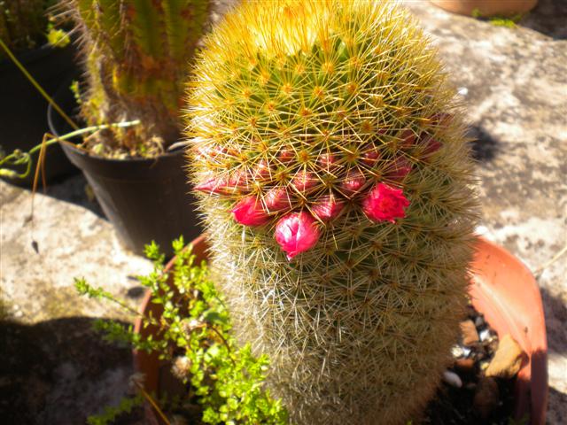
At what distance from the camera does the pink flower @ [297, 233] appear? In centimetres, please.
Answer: 31.0
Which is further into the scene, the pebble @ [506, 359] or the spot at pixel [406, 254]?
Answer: pebble @ [506, 359]
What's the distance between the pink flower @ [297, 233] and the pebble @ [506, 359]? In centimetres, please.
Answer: 17.2
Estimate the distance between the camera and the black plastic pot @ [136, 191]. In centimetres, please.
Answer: 50.9
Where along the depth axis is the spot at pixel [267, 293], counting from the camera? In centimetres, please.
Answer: 34.0
